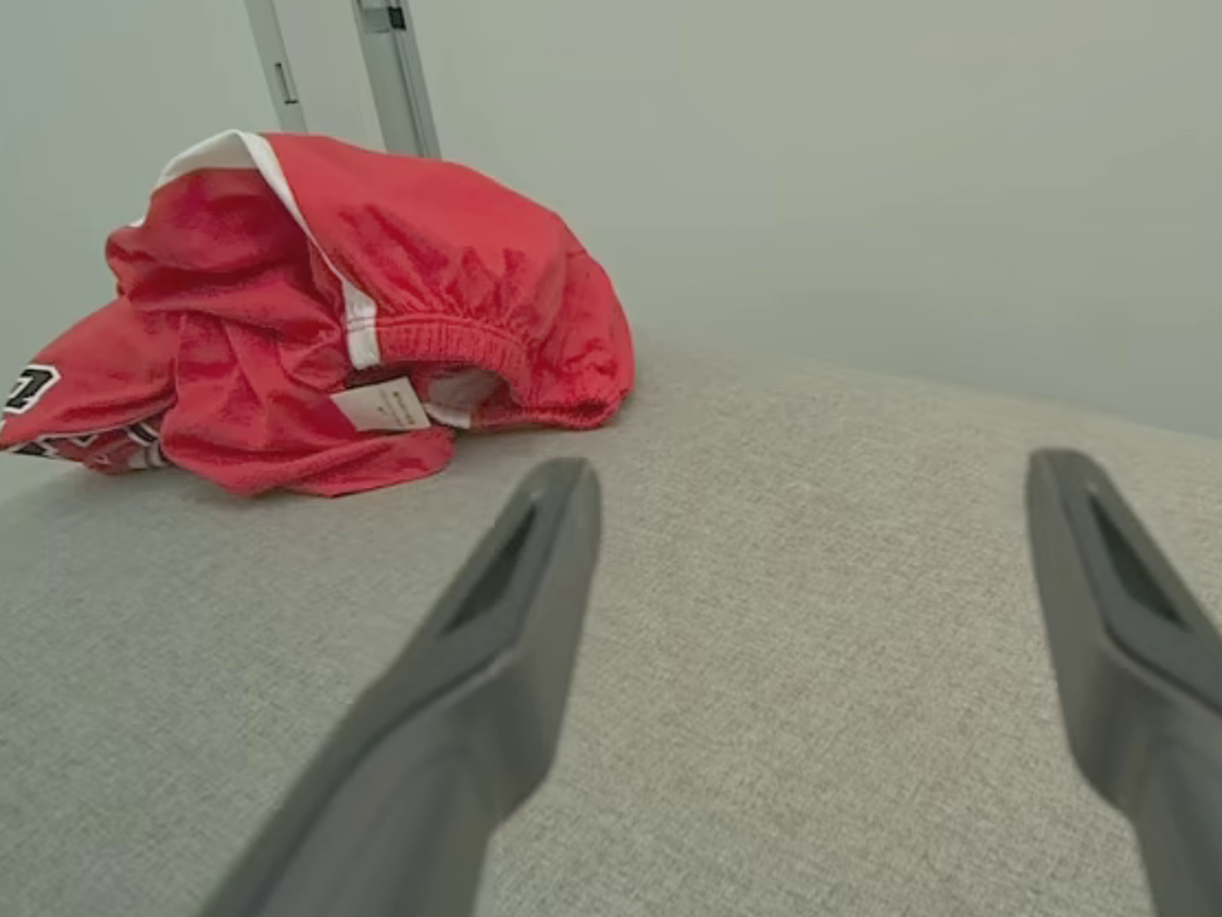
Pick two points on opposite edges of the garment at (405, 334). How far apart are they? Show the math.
Real size ≈ 20.7 cm
Edges: (118, 288), (630, 371)
Size in pixels = √((630 - 118)² + (371 - 288)²) = 519 px
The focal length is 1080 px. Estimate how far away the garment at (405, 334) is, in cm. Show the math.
Distance from the camera = focal length · real size / size in pixels = 1080 · 20.7 / 519 = 43.1 cm
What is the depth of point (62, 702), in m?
0.334
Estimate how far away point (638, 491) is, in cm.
40.9
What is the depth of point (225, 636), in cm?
35.4
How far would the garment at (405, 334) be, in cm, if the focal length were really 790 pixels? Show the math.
Distance from the camera = focal length · real size / size in pixels = 790 · 20.7 / 519 = 31.5 cm
